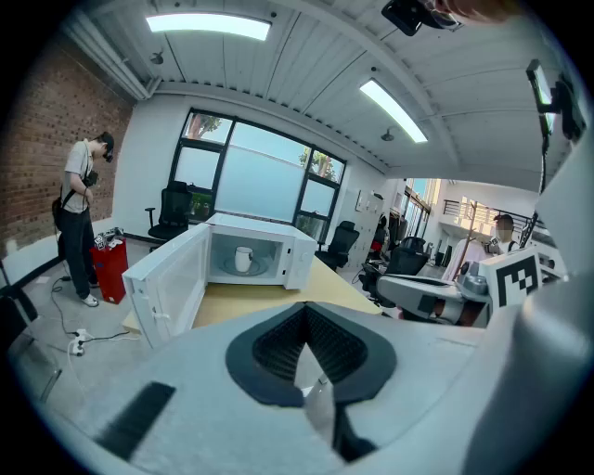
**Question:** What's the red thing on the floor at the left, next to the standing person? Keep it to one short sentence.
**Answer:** It's a red box-like container with a pile of stuff on top.

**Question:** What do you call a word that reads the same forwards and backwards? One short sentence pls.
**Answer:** A word that reads the same both ways is called a palindrome.

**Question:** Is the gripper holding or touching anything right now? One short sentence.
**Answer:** No, the gripper doesn't appear to be holding or touching anything.

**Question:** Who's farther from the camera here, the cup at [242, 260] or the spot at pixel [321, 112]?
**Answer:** the spot at pixel [321, 112]

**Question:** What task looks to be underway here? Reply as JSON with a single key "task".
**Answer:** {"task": "putting a cup into a microwave or taking it out"}

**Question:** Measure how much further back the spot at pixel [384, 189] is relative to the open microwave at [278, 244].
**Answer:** around 9.1 ft

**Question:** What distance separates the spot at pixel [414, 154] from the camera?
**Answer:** around 7.0 ft

